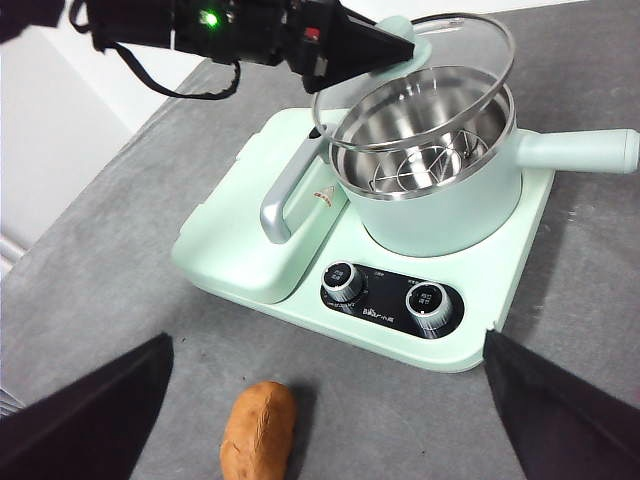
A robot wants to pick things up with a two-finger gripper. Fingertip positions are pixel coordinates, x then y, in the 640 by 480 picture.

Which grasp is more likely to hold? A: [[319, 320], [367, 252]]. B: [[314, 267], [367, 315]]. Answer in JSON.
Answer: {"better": "B", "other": "blocked"}

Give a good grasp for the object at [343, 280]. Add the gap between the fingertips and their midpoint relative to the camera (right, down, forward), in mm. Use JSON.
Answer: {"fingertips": [[311, 280], [381, 289]], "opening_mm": 73, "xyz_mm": [16, 42, 411]}

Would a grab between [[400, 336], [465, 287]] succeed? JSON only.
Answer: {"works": true}

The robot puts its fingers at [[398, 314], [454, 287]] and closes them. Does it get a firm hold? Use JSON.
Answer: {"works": true}

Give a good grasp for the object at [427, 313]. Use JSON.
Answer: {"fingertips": [[400, 322], [462, 295]]}

